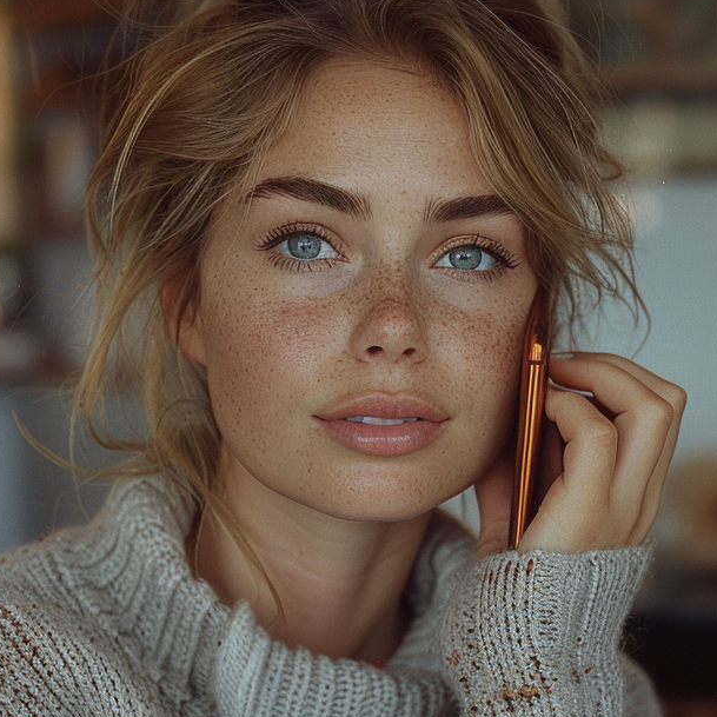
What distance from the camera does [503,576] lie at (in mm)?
800

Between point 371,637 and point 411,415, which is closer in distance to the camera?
point 411,415

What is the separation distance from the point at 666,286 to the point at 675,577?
688 mm

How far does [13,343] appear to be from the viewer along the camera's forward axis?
6.75 ft

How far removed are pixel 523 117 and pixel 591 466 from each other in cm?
24

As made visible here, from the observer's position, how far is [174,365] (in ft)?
3.22

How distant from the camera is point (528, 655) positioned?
772 mm

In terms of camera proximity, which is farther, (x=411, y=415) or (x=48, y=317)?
(x=48, y=317)

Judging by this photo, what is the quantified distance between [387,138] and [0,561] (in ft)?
1.24

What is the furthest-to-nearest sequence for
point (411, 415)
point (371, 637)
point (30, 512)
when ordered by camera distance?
point (30, 512), point (371, 637), point (411, 415)

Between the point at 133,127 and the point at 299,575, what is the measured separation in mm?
340

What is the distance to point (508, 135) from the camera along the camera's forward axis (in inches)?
33.3

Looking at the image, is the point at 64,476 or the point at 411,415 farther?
the point at 64,476

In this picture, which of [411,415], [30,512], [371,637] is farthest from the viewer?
[30,512]

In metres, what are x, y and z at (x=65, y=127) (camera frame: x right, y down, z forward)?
(-0.62, -0.49, 2.77)

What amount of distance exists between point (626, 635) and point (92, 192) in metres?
0.49

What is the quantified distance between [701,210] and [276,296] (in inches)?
96.4

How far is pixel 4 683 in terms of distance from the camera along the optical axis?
739 mm

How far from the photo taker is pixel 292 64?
0.87 m

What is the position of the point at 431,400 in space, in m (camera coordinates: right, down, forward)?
(0.05, 0.03, 0.82)

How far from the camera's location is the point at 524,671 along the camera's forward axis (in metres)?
0.77

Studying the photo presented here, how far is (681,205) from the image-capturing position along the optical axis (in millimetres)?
3096

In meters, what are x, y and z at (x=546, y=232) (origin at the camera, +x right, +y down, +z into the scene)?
(0.13, -0.09, 0.88)
